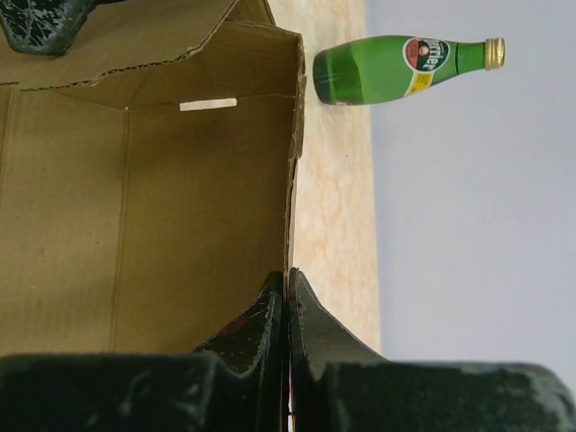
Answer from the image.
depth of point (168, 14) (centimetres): 11
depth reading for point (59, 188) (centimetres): 16
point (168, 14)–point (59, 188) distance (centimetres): 9
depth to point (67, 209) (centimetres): 17
